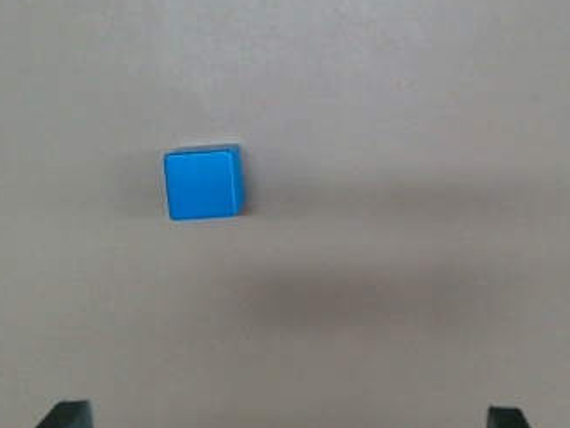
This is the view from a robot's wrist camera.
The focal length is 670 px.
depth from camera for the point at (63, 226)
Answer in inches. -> 21.9
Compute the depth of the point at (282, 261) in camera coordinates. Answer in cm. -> 55.2
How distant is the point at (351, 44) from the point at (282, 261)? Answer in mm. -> 183
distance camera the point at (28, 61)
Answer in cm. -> 53.0
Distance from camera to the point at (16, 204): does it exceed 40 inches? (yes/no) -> no
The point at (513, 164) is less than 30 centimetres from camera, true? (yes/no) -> no
